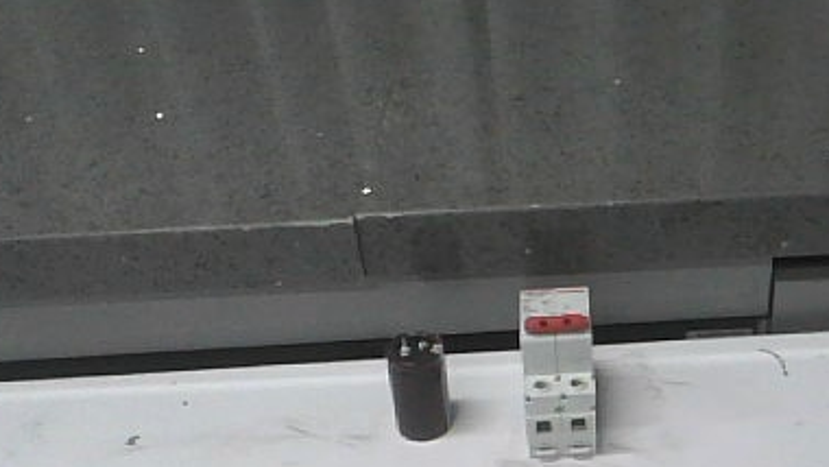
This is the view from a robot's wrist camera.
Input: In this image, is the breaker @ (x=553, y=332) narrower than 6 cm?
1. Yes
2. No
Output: 1
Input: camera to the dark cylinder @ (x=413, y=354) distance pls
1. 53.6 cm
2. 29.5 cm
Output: 1
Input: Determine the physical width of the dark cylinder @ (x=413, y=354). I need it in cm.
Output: 2.7 cm.
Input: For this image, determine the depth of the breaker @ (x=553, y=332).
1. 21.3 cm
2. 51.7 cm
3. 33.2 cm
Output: 2
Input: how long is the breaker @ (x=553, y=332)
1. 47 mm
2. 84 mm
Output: 2
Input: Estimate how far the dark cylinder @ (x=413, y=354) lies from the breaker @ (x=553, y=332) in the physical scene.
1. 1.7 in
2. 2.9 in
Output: 2
